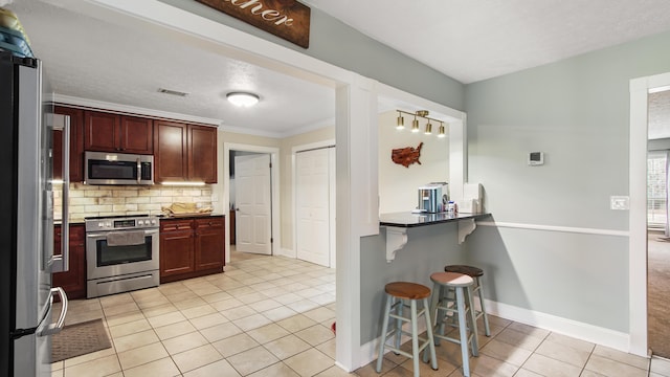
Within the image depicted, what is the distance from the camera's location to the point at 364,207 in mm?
2334

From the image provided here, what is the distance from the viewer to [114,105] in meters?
4.16

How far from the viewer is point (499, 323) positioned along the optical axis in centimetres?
308

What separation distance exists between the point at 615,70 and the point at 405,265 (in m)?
2.34

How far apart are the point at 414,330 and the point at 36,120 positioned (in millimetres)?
2190

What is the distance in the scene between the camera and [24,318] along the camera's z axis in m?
1.03

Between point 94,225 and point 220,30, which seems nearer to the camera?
point 220,30

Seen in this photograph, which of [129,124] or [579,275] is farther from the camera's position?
[129,124]

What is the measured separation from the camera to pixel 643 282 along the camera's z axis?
248cm

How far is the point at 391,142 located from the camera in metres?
4.26

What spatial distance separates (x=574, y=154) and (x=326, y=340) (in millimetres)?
2721

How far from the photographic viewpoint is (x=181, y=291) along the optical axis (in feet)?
13.5

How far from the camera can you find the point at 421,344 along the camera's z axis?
267 centimetres

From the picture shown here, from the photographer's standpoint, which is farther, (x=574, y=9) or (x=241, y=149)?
(x=241, y=149)

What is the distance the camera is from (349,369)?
7.41 feet

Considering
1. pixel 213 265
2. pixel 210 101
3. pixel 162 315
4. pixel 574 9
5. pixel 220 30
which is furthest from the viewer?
pixel 213 265

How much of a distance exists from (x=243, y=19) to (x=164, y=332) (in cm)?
277

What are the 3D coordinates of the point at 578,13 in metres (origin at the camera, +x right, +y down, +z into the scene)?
(1.61, -1.16, 2.10)

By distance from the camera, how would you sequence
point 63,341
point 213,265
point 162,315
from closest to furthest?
point 63,341, point 162,315, point 213,265

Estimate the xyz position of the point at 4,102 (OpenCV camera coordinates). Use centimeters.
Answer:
(-104, -27, 100)

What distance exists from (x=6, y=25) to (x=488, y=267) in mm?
3805

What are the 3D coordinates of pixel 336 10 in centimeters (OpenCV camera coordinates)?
(1, -115, 206)

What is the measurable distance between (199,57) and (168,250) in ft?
9.53
